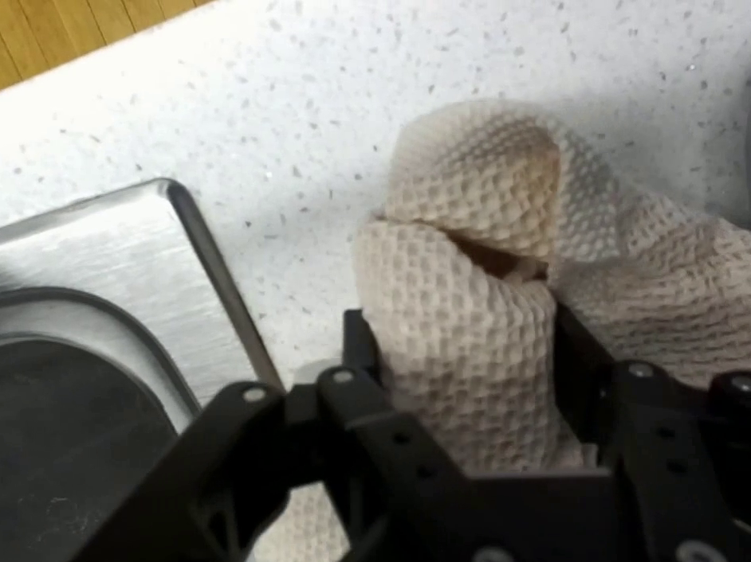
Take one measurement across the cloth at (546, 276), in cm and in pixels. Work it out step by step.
Physical size ≈ 10.3 cm
Endpoints: (372, 326), (732, 224)
Size in pixels = sqrt((732 - 372)^2 + (326 - 224)^2) = 374 px
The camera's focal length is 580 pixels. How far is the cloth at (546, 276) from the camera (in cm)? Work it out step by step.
Depth = focal length * physical size / size in pixels = 580 * 10.3 / 374 = 16.0 cm
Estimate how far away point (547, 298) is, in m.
0.154
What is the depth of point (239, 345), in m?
0.206
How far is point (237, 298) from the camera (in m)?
0.201
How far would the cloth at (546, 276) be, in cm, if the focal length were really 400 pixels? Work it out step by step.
Depth = focal length * physical size / size in pixels = 400 * 10.3 / 374 = 11.0 cm
